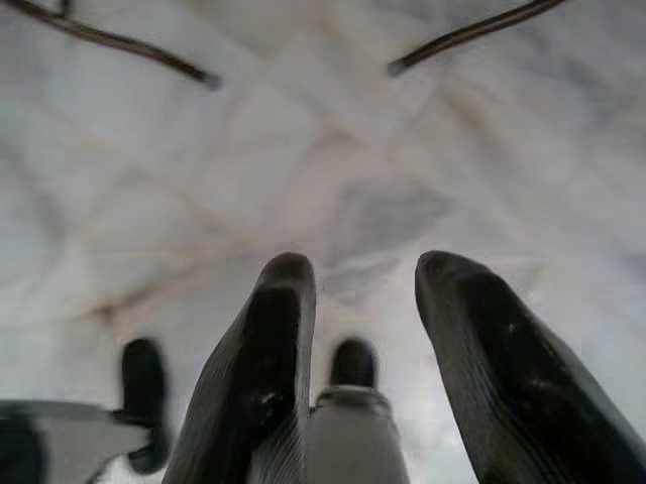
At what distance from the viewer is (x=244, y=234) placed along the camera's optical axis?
682mm

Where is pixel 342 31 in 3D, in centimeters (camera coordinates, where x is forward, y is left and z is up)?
(78.9, -3.7, 40.2)

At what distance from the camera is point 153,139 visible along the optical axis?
0.745m

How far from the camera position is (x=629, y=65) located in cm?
79.0

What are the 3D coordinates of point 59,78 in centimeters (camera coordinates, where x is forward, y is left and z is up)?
(77.1, 50.5, 30.5)

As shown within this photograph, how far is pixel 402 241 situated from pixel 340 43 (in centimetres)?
40.9

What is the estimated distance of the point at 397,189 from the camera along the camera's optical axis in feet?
2.287

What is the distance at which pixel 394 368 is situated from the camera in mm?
619

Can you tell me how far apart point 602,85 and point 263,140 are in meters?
0.659

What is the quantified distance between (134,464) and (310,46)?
73.7 centimetres

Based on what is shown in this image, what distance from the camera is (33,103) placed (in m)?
0.763

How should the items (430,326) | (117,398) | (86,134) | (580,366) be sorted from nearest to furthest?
(580,366) < (430,326) < (117,398) < (86,134)

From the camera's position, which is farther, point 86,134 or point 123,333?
point 86,134

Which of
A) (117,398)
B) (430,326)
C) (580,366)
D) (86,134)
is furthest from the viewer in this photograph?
(86,134)

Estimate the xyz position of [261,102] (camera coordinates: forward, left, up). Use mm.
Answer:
(756, 115, 253)

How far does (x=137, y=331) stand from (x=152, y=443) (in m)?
0.189

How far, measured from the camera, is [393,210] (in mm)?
686

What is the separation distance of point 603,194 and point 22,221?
3.444 ft

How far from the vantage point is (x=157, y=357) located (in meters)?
0.627

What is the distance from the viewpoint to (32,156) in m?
0.745

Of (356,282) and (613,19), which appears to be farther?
(613,19)

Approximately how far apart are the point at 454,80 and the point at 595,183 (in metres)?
0.323

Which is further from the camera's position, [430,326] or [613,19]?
[613,19]
